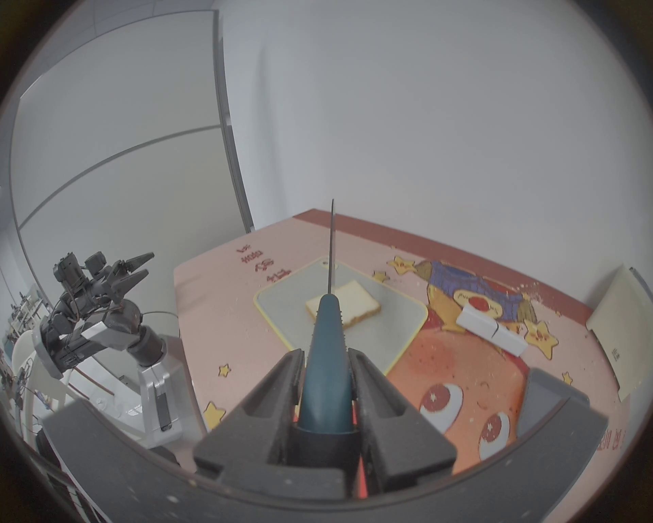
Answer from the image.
Weighing point (370, 237) against point (250, 157) for camera distance, the nearer is point (370, 237).
In this image, point (215, 210) is behind point (261, 271) by roughly 23.1 cm.
Between point (251, 135) and point (411, 367), the lens is nearest to point (411, 367).
The distance separating point (261, 271) and point (250, 157) is roughly 102.4 cm.
From the lens, point (423, 238) is about 44.8 cm away.
The estimated distance from point (411, 367) to point (423, 238) is 36.5 cm.
